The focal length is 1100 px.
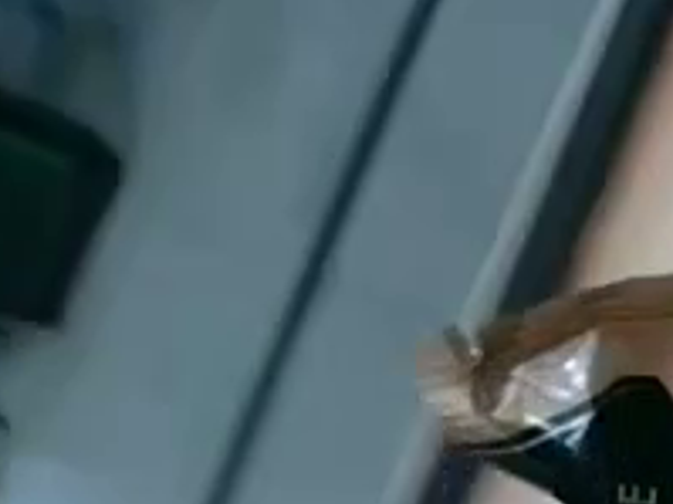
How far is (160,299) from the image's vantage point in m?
2.44

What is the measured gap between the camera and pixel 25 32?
320.7 cm

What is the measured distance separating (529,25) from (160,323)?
1.05 m

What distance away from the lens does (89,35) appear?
3.21 m

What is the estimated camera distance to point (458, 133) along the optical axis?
185.9 centimetres

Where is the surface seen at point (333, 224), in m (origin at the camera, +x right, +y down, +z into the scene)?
(0.000, -0.046, 2.047)

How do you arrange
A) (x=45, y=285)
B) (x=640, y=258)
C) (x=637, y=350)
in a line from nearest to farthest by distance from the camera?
1. (x=637, y=350)
2. (x=640, y=258)
3. (x=45, y=285)

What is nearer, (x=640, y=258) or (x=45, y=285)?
(x=640, y=258)

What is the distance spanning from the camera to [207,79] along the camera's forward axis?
2617 millimetres

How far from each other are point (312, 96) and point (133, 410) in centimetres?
75.4

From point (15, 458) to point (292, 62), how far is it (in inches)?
45.65

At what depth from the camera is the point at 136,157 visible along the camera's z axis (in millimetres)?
2755

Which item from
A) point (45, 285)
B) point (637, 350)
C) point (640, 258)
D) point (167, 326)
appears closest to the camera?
point (637, 350)

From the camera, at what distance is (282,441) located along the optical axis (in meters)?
1.94

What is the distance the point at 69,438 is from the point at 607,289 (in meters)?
2.55

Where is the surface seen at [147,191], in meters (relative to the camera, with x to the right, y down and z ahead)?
(-0.425, -0.133, 2.650)

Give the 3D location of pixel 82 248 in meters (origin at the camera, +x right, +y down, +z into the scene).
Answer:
(-0.594, 0.000, 2.758)

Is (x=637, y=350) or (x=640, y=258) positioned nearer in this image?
(x=637, y=350)

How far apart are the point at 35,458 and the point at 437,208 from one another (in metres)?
1.29

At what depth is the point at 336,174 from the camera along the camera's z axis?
2093 mm

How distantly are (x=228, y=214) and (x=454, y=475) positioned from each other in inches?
76.05

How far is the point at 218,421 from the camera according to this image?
2114mm
